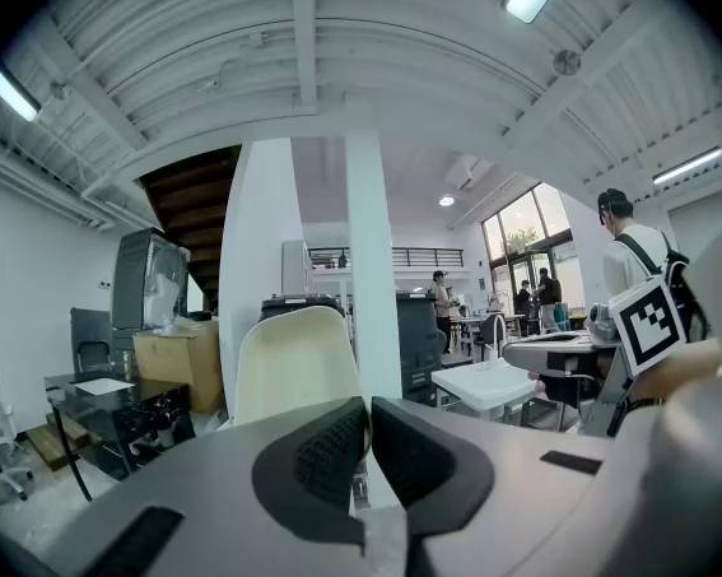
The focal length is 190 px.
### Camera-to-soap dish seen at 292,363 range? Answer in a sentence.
Judging by eye, the soap dish seen at 292,363 is 0.4ft from the camera.

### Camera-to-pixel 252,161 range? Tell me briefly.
Judging by eye, pixel 252,161 is 4.4ft from the camera.

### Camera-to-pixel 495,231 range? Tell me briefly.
Judging by eye, pixel 495,231 is 18.4ft from the camera.

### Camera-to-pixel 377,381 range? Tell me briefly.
Judging by eye, pixel 377,381 is 2.9ft from the camera.

